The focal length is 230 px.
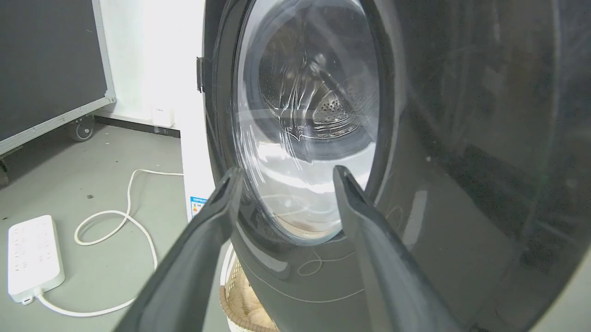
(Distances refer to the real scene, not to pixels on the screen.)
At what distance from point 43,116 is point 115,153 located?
271mm

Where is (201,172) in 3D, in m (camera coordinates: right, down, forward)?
(-0.231, 0.029, 0.561)

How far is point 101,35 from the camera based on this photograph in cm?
91.9

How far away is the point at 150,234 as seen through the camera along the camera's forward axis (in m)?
0.649

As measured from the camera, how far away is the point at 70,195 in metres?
0.726

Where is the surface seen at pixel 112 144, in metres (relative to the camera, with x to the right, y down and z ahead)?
(-0.835, -0.078, 1.021)

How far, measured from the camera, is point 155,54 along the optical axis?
0.967 metres

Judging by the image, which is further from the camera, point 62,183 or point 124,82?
point 124,82

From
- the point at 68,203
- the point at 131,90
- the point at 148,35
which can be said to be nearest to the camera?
the point at 68,203

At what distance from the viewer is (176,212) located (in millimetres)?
733

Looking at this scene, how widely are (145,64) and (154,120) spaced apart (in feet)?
0.843

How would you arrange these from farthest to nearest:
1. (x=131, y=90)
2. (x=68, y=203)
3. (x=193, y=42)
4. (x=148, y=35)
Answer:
(x=131, y=90)
(x=148, y=35)
(x=68, y=203)
(x=193, y=42)

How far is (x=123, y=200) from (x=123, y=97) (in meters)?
0.606

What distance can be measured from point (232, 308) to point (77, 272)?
42.1 cm

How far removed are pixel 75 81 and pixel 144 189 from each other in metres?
0.538

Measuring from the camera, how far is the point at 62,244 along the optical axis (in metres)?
0.575

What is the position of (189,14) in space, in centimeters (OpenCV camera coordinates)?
(-18.3, -25.9, 38.8)

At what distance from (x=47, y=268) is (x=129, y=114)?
831mm

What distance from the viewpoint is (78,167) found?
849 mm

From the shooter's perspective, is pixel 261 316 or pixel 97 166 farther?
pixel 97 166

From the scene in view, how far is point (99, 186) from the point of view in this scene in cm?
78.2

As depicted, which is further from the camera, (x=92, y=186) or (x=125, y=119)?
(x=125, y=119)

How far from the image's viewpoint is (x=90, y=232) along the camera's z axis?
2.039 feet
